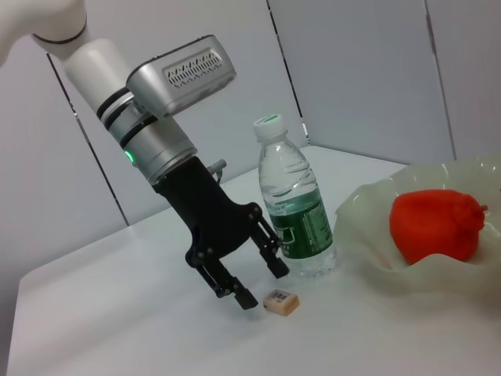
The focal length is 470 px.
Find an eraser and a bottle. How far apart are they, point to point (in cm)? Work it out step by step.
Eraser: at (280, 301), depth: about 47.2 cm
Bottle: at (287, 180), depth: about 47.6 cm
Difference across the image: about 12.1 cm
Depth difference = 47.6 - 47.2 = 0.4 cm
Distance = sqrt(difference across the image^2 + depth difference^2) = sqrt(12.1^2 + 0.4^2) = 12.1 cm
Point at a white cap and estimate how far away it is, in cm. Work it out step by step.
Pixel: (270, 127)
Edge pixels: (254, 132), (283, 122)
Size in pixels = sqrt((283 - 254)^2 + (132 - 122)^2) = 31 px
True size: about 3.0 cm
Depth = focal length * true size / size in pixels = 470 * 3.0 / 31 = 45.5 cm
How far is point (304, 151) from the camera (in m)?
0.963
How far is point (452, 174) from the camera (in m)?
0.538
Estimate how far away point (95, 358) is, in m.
0.511
